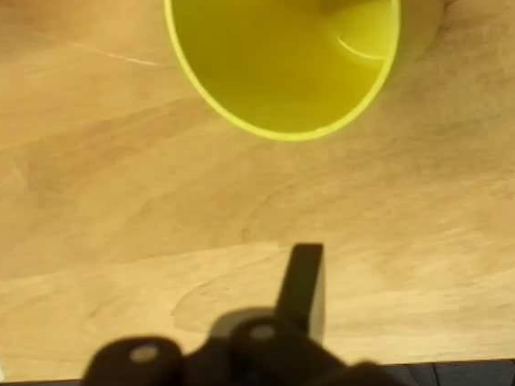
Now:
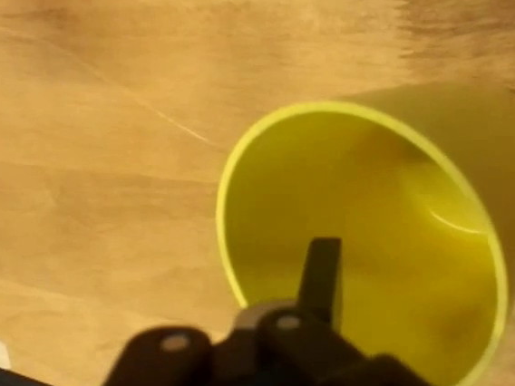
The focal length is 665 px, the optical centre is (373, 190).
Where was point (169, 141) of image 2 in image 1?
[122, 78]
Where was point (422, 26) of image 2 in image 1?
out of view
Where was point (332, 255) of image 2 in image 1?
on the gripper
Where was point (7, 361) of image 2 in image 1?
out of view
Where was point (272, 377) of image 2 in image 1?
on the gripper
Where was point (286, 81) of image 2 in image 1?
out of view
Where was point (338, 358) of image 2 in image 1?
on the gripper
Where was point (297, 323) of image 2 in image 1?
on the gripper
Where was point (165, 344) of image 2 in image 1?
on the gripper
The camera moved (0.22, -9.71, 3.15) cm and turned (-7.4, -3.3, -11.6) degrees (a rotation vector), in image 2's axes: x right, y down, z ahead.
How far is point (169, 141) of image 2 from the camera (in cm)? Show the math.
Same point in image 1: (122, 78)
Lens distortion: small
Corrected for the turn = (122, 78) rotated by (7.4, 3.3, 11.6) degrees = (193, -55)
Parallax in y = -55 - 141 = -196 px
Pixels from centre = -55 - 190 = -245 px
Depth = (focal length · move down - pixels from centre · move ahead) / parallax = (665 · (-9.71) - (-245) · 3.15) / (-196) = (-6457.15 - (-771.75)) / (-196) = -5685.4 / (-196) = 29.0 cm
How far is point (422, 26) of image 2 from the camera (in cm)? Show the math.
Same point in image 1: out of view, so can't triangulate
Depth by eye ≈ 21.4 cm
